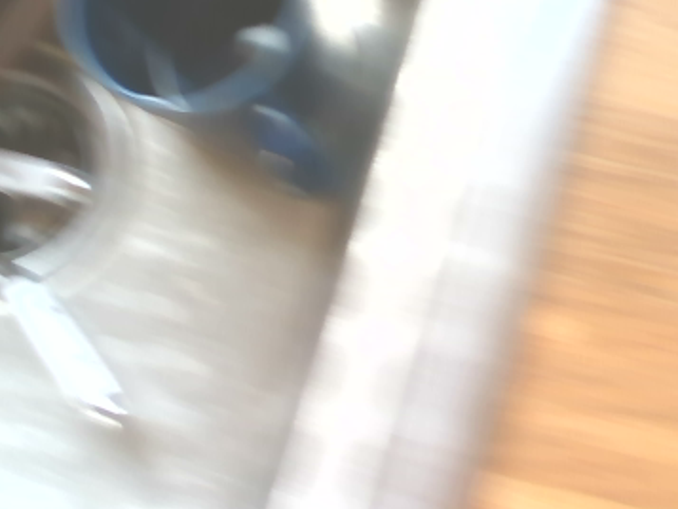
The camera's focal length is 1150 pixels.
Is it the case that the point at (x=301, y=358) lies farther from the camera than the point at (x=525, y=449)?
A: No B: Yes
B
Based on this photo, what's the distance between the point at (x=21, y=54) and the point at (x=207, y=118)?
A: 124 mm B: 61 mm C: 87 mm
A
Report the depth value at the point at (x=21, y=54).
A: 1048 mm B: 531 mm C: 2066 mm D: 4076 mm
B
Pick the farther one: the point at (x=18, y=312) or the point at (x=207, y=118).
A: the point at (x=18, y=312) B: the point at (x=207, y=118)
A
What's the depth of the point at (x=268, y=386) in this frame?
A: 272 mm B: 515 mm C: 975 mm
B
